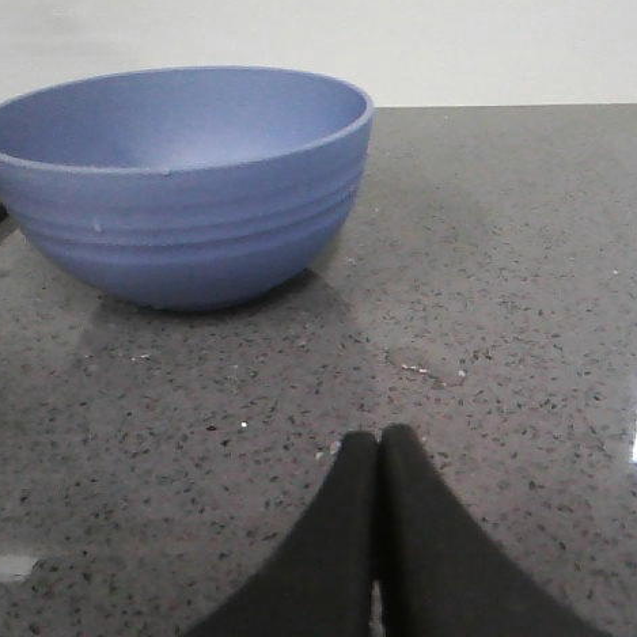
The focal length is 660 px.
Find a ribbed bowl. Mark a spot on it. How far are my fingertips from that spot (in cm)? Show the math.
Where the fingertips would meet: at (388, 477), depth ≈ 11.7 cm
Ribbed bowl: at (178, 188), depth ≈ 19.3 cm
Forward = object depth − fingertip depth = 19.3 − 11.7 = 7.6 cm
Right of the fingertips ≈ -6.0 cm
Down from the fingertips ≈ -6.3 cm
Distance = √(forward² + right² + down²) = √(7.6² + (-6.0)² + (-6.3)²) = 11.6 cm
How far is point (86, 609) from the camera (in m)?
0.157
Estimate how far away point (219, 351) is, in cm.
24.7
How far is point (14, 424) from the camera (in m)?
0.213
